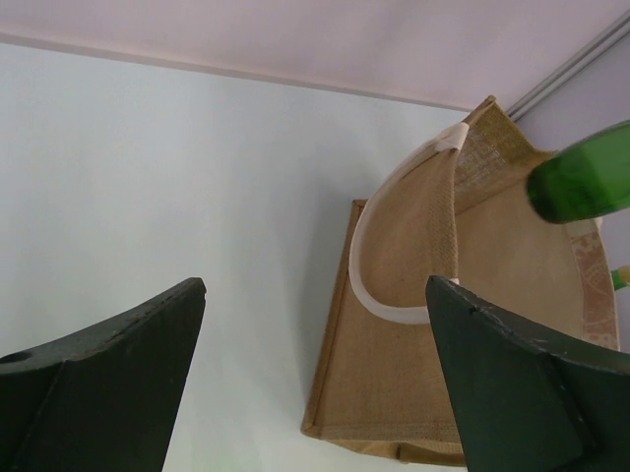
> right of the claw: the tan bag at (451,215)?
yes
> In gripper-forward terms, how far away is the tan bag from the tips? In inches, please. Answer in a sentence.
Along the gripper's pointing direction, the tan bag lies ahead of the fingertips by 4.8 in.
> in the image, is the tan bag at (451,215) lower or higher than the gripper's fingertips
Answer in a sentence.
In the image, the tan bag at (451,215) appears higher than the gripper's fingertips.
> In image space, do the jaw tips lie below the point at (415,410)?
No.
